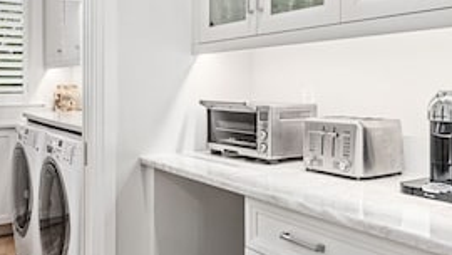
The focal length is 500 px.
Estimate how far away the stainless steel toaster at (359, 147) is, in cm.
164.8
